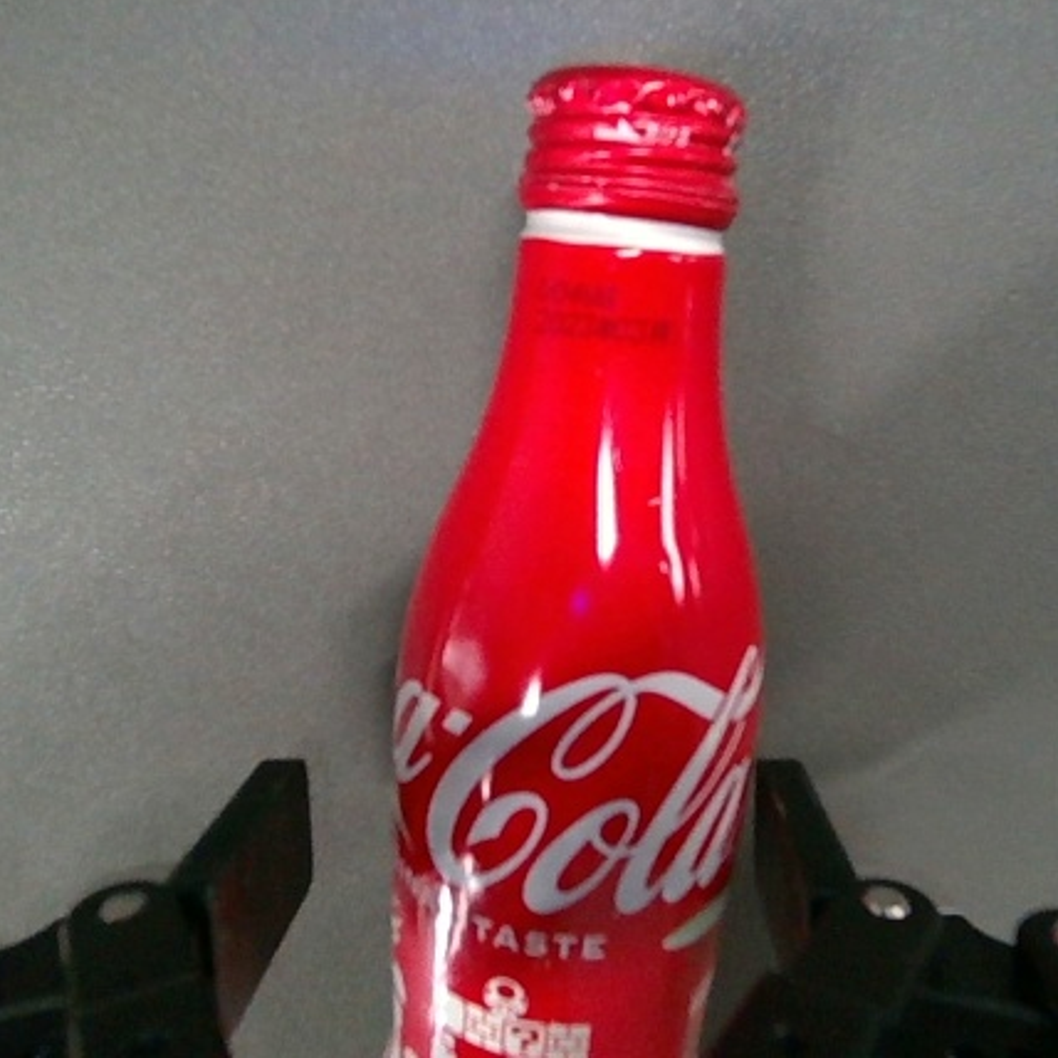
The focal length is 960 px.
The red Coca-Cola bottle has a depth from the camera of 4.4 inches.
